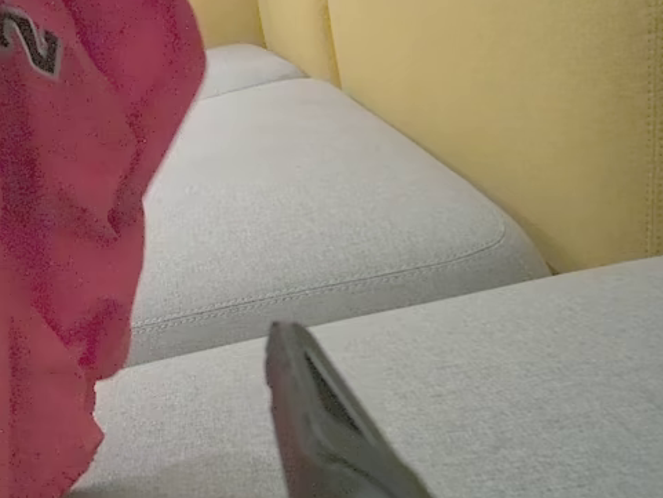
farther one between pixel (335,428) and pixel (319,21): Pixel (319,21).
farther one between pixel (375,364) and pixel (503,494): Pixel (375,364).
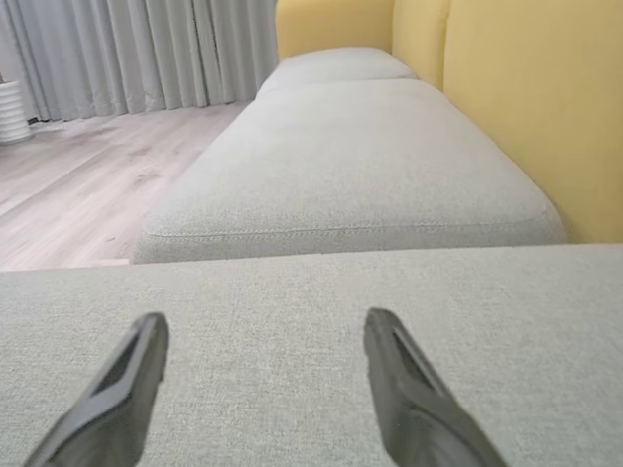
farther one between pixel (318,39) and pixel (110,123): Pixel (110,123).
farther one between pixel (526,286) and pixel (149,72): Pixel (149,72).
